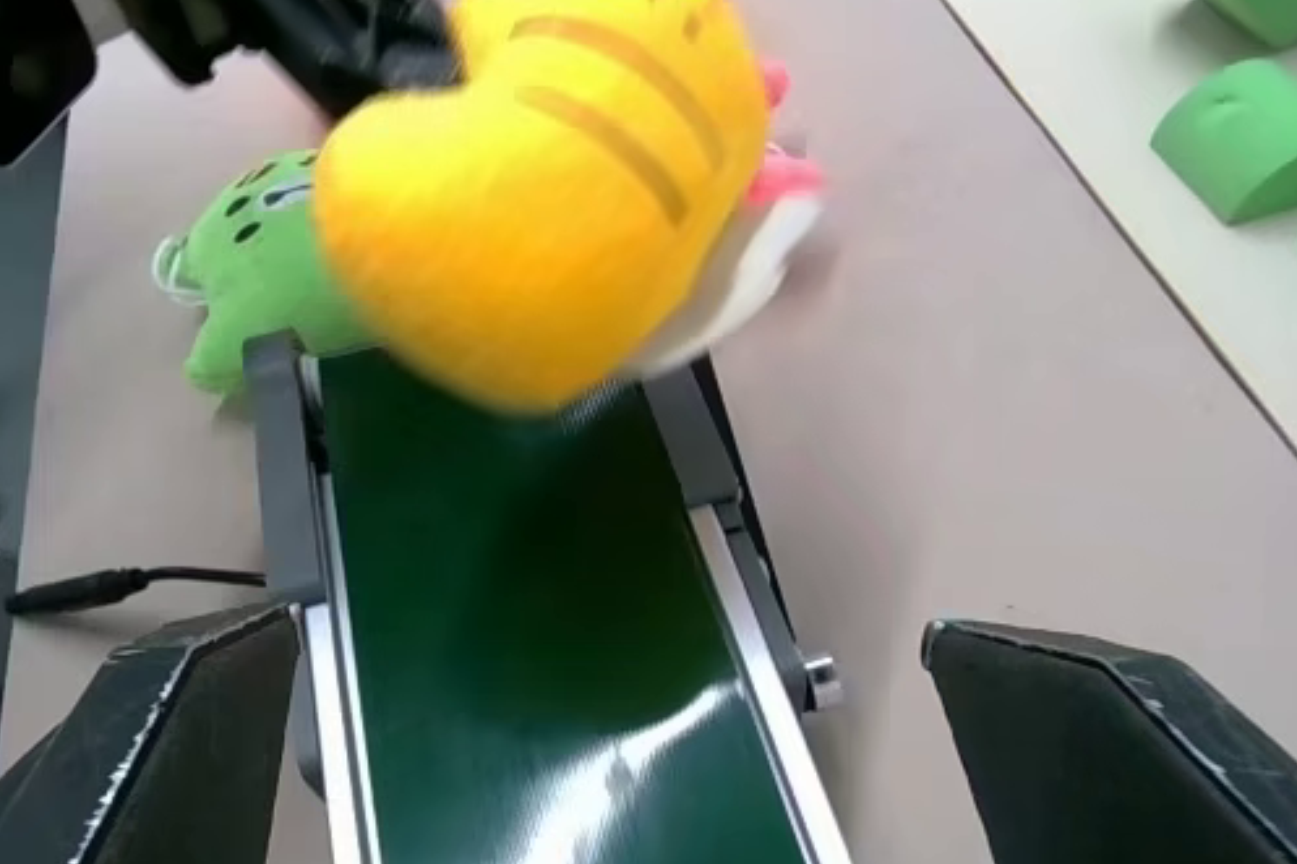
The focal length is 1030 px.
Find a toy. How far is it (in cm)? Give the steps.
Location: (518, 220)
Opposite edges: (466, 78), (693, 289)
Apparent size = √((693 − 466)² + (289 − 78)²) = 310 px
True size ≈ 5.3 cm
Distance from the camera = focal length × true size / apparent size = 1030 × 5.3 / 310 = 17.6 cm
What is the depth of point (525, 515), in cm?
24.8
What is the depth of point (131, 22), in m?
0.215
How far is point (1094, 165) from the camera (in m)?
0.373
